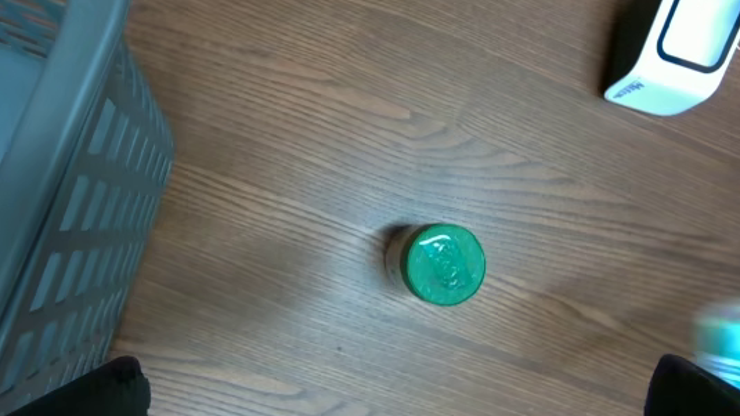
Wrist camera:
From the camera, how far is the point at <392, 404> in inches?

16.6in.

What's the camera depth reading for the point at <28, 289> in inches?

6.9in.

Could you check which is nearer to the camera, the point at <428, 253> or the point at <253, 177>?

The point at <428, 253>.

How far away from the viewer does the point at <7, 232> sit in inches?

5.6in.

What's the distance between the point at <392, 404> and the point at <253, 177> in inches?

9.9in.

